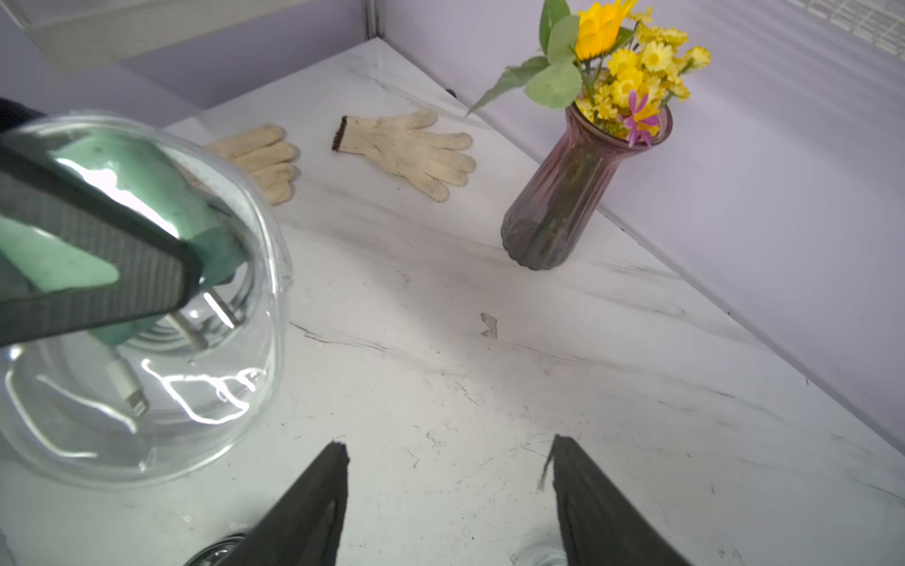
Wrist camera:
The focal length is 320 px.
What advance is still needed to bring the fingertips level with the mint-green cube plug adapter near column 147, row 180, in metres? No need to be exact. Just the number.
0.03
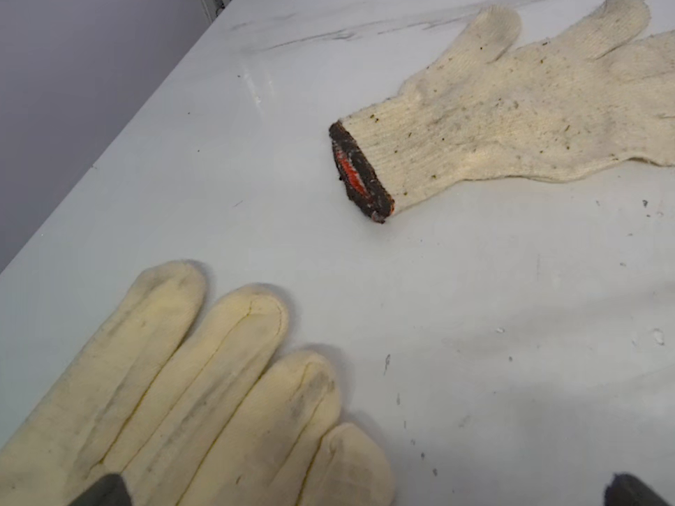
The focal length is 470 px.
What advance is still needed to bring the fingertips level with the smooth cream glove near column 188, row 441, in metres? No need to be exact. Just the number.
0.05
